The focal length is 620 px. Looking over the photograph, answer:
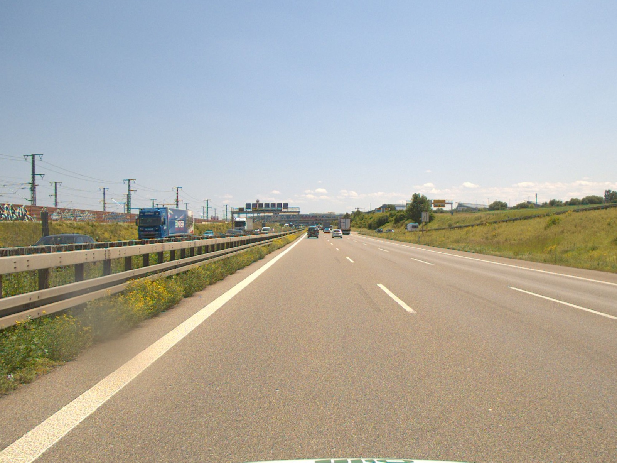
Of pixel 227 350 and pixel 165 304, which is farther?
pixel 165 304

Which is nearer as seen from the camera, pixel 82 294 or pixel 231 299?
pixel 82 294

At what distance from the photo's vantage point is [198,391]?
594 centimetres

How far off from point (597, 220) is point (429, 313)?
44.6 m

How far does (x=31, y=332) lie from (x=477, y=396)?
473cm

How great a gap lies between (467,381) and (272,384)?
6.57 feet

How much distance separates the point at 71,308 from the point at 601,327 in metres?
8.23

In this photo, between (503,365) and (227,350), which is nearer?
(503,365)

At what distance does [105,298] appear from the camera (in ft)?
30.3

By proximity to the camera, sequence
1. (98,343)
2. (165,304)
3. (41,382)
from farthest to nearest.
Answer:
(165,304)
(98,343)
(41,382)

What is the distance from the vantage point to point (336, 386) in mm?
6163

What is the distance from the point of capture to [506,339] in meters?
8.73

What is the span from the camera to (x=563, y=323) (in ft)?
34.0

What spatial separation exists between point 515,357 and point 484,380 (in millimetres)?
1309

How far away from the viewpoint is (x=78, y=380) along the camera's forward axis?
6.40 meters

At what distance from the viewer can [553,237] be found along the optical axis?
47768 millimetres

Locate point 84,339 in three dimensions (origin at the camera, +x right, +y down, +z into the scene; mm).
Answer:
(-2666, 1224, 7519)

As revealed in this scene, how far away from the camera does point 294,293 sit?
14.9 meters

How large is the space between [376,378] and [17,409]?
3364mm

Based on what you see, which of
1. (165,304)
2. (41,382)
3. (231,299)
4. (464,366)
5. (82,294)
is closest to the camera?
(41,382)

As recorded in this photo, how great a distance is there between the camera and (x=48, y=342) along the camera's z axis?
285 inches

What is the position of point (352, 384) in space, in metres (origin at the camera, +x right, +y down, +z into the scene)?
(0.44, 1.44, 6.18)

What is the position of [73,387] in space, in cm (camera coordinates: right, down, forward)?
(-227, 144, 611)
